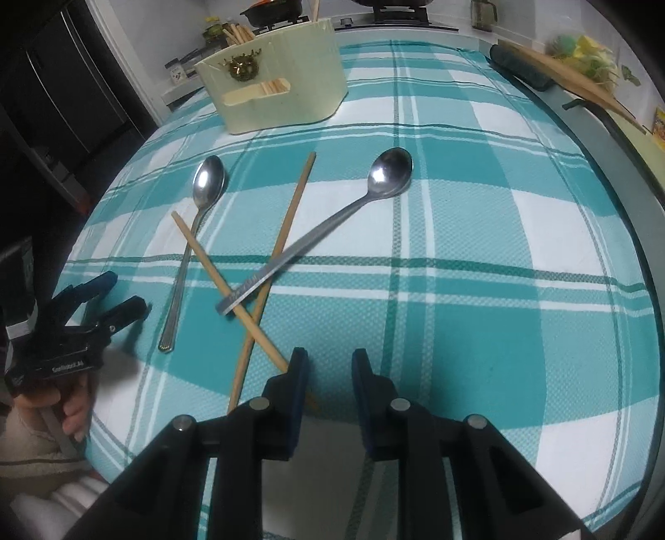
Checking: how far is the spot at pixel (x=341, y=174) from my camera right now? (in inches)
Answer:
7.8
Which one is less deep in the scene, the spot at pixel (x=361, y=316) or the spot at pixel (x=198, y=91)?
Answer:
spot at pixel (x=361, y=316)
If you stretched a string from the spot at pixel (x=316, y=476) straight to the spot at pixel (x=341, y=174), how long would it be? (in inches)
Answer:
8.4
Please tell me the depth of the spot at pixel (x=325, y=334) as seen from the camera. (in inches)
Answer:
5.6
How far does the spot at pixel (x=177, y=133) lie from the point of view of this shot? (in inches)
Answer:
15.0
